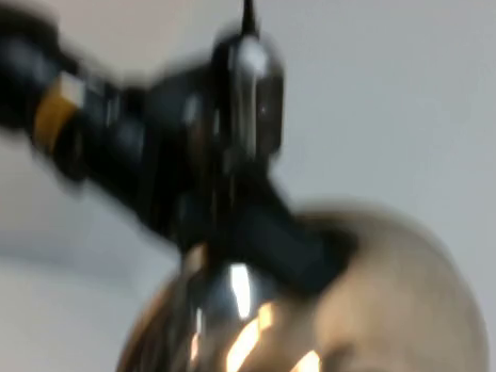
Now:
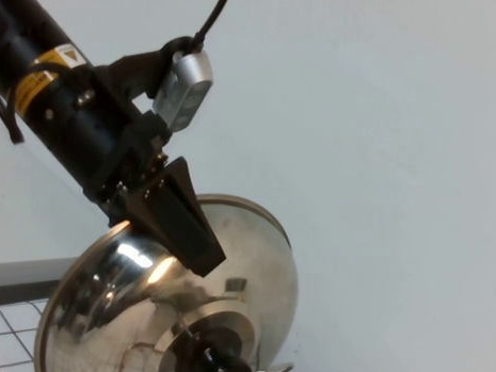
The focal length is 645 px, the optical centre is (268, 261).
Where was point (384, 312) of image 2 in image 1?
out of view
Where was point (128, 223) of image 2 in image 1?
moved
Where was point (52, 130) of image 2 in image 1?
moved
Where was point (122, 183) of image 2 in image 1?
moved
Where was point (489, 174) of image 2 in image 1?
out of view
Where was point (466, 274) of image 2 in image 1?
out of view
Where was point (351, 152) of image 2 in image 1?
out of view
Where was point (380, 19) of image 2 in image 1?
out of view
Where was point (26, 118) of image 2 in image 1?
moved
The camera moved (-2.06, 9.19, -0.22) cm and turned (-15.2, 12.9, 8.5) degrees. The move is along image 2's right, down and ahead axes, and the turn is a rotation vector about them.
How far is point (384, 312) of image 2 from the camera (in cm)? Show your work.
Match in image 1: out of view, so can't triangulate
Depth by eye ≈ 66.7 cm
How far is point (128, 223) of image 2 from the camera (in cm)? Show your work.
Match in image 1: it moved, so can't triangulate
Depth by eye ≈ 39.3 cm
